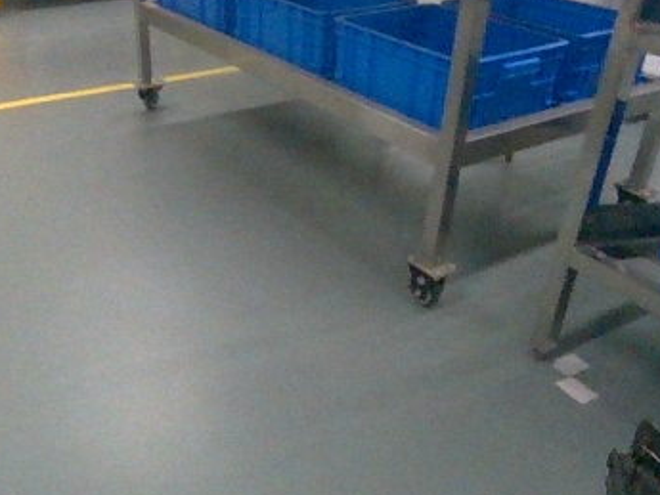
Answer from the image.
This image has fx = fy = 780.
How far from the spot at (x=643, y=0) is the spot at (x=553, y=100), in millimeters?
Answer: I'd say 541 millimeters.
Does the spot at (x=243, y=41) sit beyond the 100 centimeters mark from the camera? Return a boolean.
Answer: True
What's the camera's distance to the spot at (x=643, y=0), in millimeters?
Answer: Around 1289 millimeters.
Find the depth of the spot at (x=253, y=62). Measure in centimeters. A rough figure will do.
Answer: Roughly 213 centimeters.
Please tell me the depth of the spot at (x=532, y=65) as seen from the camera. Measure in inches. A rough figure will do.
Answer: The spot at (x=532, y=65) sits about 66 inches away.
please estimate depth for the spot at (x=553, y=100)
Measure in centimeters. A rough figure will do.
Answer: 183 centimeters from the camera.
